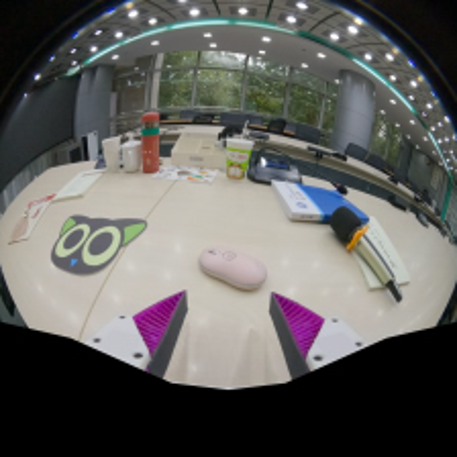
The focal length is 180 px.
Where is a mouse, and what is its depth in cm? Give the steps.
Position in the image: (239, 270)
Edges: (203, 253), (264, 281)
Apparent size = sqrt((264 - 203)^2 + (281 - 253)^2) = 67 px
Physical size ≈ 10.0 cm
Depth = focal length * physical size / apparent size = 180 * 10.0 / 67 = 26.9 cm
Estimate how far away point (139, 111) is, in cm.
382.8
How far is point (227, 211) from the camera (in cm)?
42.1
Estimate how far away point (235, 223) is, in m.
0.382
